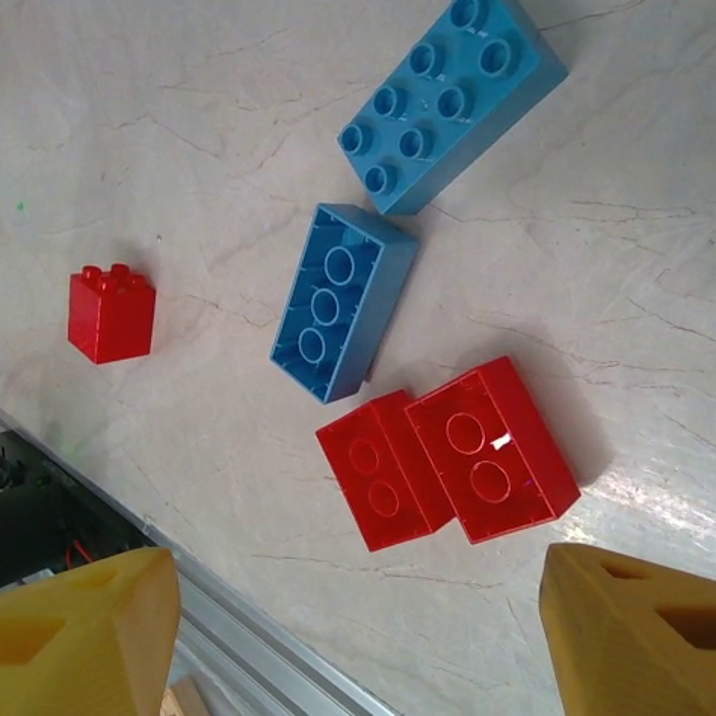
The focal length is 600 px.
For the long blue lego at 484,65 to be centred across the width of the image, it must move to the left.
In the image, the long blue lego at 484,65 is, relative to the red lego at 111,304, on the right.
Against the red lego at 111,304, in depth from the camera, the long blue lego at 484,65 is closer.
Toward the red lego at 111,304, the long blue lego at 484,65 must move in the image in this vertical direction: down.
